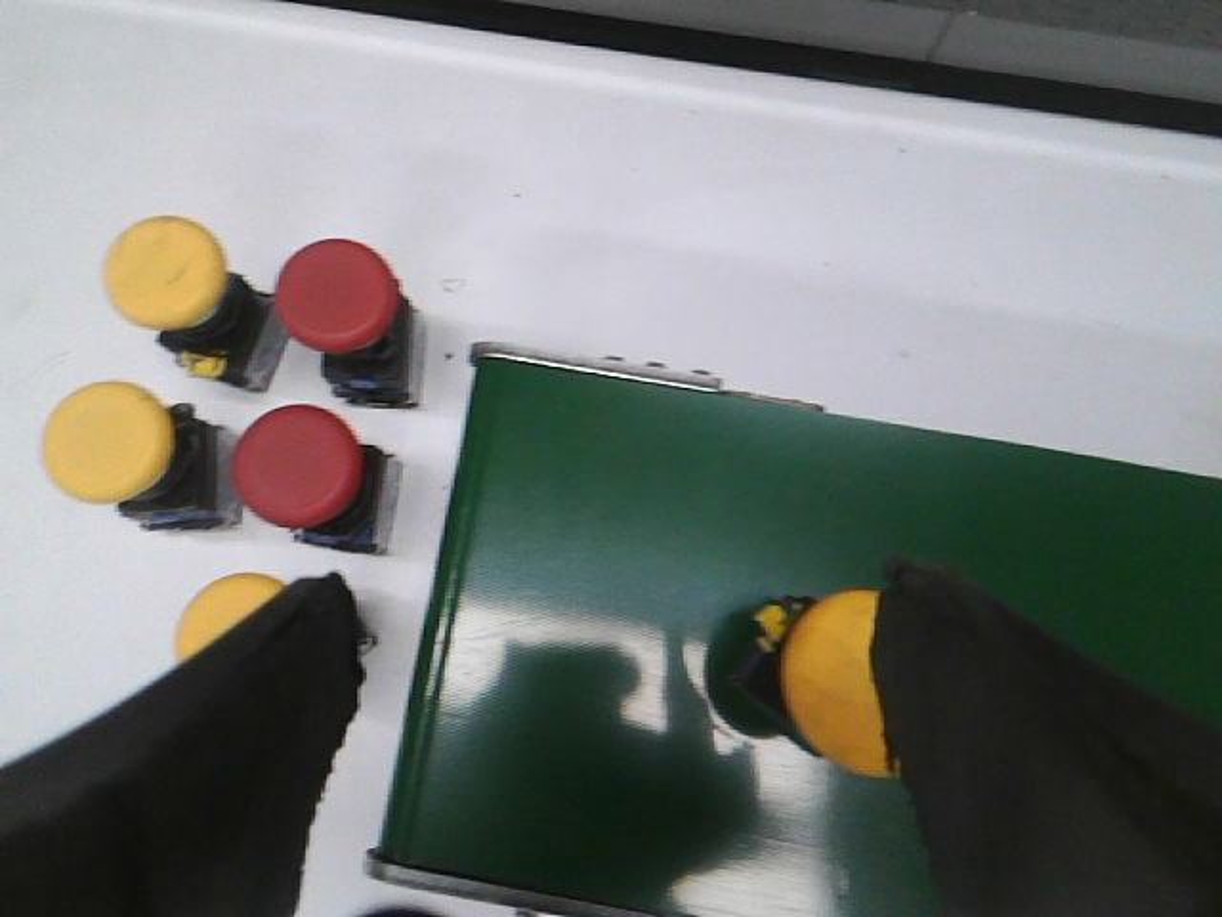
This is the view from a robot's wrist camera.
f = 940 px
Q1. Should a planner that only sees the left half of the picture be able to grasp the yellow button @ (167,276)?
A1. yes

Q2. Which way, right or left, is the wrong direction to pan the camera to centre the red button @ (298,459)?
A2. right

